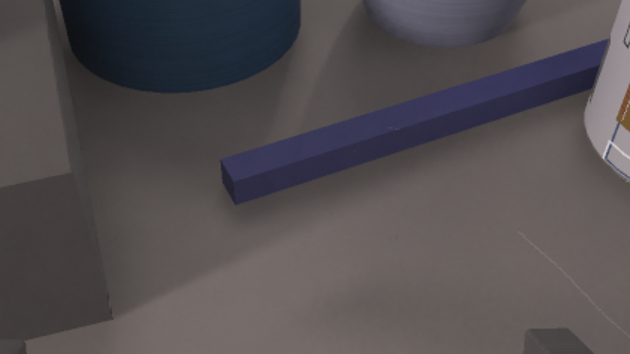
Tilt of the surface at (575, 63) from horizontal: 1 deg
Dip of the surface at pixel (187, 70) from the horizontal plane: 90 deg
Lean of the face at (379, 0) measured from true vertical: 17 deg
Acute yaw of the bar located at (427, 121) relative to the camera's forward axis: 63 deg
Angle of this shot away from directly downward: 46 deg
